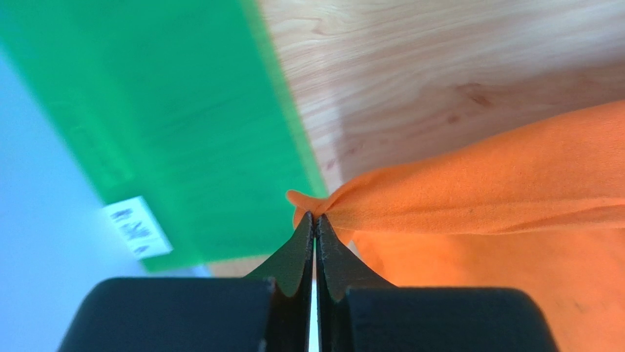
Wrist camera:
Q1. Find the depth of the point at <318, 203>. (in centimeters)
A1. ~15 centimeters

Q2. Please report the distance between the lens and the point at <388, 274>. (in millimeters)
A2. ~284 millimeters

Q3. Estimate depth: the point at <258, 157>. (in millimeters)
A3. ~271 millimeters

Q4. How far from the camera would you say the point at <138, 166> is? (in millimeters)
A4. ~310 millimeters

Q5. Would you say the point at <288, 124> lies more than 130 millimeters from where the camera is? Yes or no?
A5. yes

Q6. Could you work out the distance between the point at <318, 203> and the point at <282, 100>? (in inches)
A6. ~5 inches

